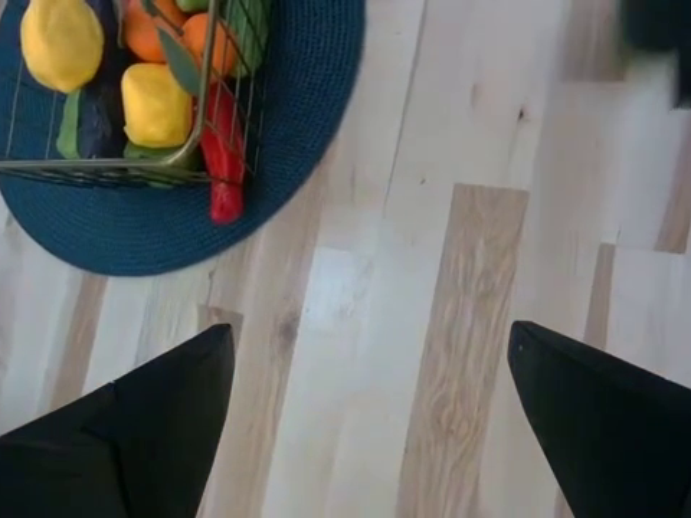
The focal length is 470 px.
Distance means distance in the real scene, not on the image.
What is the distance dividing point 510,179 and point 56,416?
292 millimetres

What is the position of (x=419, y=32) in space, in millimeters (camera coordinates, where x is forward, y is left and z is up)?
(335, -52, 162)

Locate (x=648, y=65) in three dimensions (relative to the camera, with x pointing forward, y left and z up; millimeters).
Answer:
(291, -185, 119)

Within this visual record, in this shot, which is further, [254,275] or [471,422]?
[254,275]

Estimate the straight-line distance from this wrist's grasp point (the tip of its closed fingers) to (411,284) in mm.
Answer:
207

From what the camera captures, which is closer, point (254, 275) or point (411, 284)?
point (411, 284)

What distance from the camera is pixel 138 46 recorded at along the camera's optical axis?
0.308 meters

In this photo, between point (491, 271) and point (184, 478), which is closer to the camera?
point (184, 478)

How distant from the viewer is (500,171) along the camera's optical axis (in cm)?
30.7

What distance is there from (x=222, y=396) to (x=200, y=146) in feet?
0.880

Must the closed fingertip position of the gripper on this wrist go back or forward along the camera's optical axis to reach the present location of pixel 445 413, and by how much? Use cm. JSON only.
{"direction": "forward", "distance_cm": 18.7}

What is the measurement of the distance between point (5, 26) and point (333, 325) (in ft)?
1.474

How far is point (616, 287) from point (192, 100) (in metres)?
0.296

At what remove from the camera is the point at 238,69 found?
1.039 ft

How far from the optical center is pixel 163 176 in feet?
0.999

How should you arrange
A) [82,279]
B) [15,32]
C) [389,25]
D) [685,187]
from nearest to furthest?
[685,187]
[389,25]
[82,279]
[15,32]

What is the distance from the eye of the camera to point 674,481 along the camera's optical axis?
0.063 meters

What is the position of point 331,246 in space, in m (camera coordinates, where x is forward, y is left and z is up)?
(0.332, 0.010, 0.009)

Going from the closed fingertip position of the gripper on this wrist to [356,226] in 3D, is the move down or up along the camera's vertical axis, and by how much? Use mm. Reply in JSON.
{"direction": "up", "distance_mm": 43}

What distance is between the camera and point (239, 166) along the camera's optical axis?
333 mm

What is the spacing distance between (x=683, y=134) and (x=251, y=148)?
11.15 inches

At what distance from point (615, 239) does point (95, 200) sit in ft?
1.293

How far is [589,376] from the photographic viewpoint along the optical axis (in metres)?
0.078

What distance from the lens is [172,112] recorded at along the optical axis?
30.5 centimetres

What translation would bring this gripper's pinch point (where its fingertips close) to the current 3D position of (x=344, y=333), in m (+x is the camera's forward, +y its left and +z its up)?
(0.212, 0.007, -0.031)

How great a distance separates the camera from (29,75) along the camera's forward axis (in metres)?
0.432

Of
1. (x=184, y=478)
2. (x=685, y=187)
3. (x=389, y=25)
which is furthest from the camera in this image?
(x=389, y=25)
